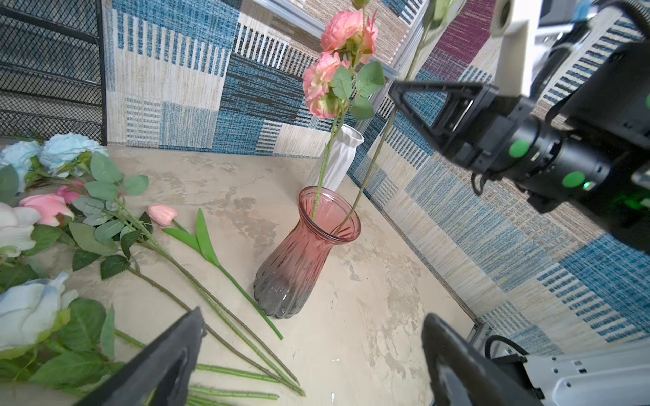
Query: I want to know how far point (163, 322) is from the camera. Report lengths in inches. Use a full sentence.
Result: From the viewpoint of this photo, point (163, 322) is 12.8 in away.
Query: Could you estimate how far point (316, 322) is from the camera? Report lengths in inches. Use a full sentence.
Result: The depth of point (316, 322) is 17.0 in.
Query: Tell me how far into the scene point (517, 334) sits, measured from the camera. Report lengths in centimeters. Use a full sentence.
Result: Point (517, 334) lies at roughly 62.2 cm from the camera.
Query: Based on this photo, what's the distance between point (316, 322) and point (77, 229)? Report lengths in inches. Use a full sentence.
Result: A straight line from point (316, 322) to point (77, 229) would be 15.9 in long.
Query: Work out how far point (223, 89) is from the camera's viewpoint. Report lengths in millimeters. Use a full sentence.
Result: The camera is separated from point (223, 89) by 576 mm.
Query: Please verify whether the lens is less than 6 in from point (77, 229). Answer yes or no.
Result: No
